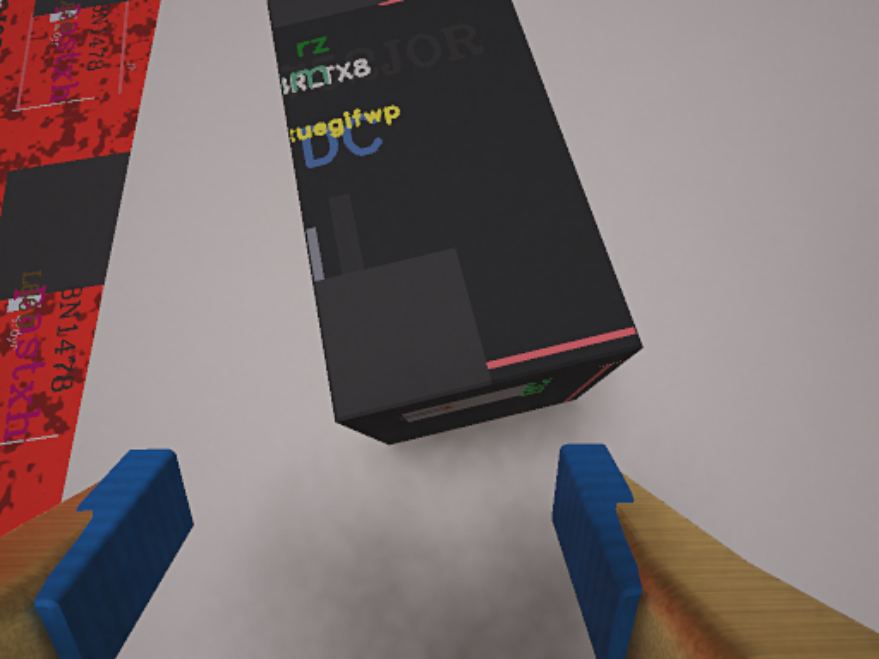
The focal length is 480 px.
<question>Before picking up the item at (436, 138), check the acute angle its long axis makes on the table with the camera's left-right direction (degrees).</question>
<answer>77°</answer>
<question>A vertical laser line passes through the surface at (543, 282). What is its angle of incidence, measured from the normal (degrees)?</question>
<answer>0°</answer>
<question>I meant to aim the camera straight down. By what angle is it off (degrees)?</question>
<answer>18°</answer>
